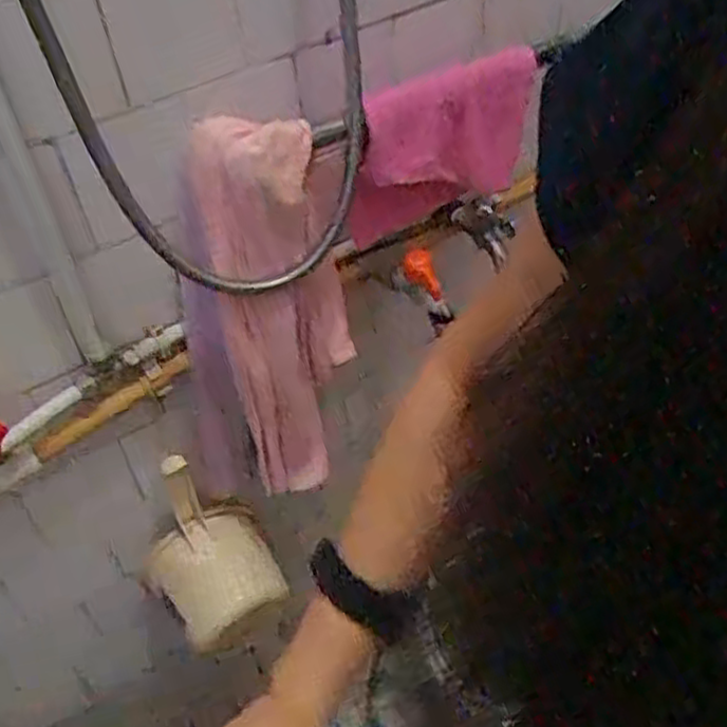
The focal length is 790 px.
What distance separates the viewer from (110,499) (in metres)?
0.82

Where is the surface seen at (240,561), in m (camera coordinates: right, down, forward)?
(-0.147, 0.236, 0.947)

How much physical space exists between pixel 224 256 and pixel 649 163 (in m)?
0.35

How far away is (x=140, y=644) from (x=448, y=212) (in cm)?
63.2

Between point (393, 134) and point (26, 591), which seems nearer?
point (393, 134)

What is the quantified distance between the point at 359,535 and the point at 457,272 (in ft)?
1.61

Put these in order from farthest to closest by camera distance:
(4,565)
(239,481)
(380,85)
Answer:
(239,481), (4,565), (380,85)

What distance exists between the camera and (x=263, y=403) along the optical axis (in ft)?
2.60

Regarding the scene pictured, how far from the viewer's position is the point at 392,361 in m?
0.94

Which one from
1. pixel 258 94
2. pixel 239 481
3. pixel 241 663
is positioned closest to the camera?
pixel 258 94

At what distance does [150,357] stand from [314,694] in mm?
376

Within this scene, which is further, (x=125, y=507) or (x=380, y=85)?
(x=125, y=507)

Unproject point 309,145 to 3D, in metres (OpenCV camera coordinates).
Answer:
(-0.044, -0.176, 0.632)

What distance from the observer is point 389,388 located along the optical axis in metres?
0.98

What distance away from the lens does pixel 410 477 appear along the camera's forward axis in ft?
1.50

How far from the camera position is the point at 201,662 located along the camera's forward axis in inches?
40.57

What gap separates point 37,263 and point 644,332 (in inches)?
21.27

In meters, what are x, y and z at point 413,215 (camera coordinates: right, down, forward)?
(0.049, -0.144, 0.765)

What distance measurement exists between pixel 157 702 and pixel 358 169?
74.3 centimetres

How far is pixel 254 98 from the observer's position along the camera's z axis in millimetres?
722

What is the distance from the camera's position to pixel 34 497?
0.76 m

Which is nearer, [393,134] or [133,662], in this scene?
[393,134]

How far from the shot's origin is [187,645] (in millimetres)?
1001
